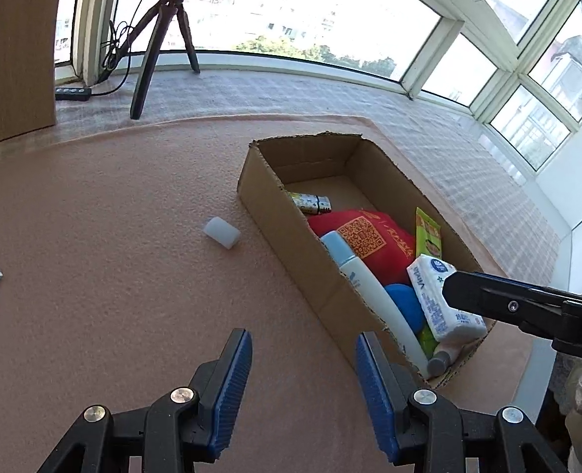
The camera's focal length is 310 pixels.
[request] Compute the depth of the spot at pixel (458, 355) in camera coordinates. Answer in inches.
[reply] 8.3 inches
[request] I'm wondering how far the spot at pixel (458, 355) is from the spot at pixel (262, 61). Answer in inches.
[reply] 24.6 inches
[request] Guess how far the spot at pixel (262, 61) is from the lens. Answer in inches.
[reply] 22.5 inches
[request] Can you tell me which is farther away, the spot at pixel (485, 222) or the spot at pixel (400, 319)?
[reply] the spot at pixel (485, 222)
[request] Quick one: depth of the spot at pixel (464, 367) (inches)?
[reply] 10.8 inches
